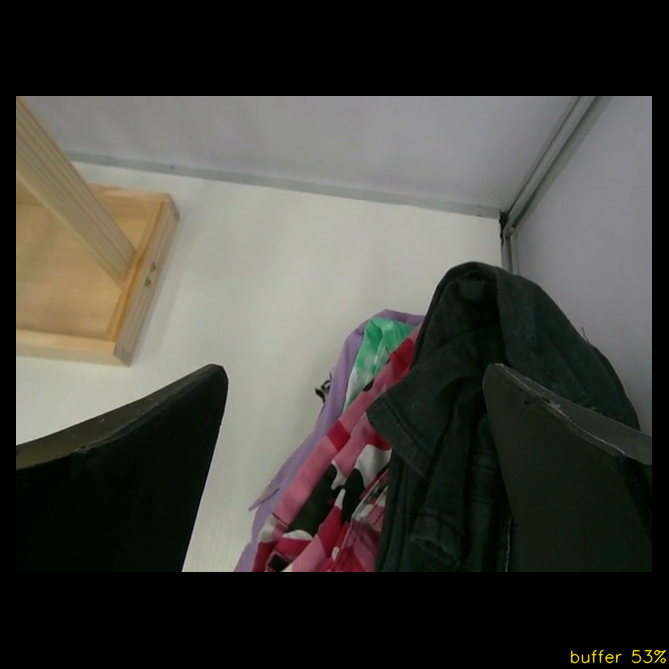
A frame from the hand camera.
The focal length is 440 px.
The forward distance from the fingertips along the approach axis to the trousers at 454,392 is 7.2 cm.
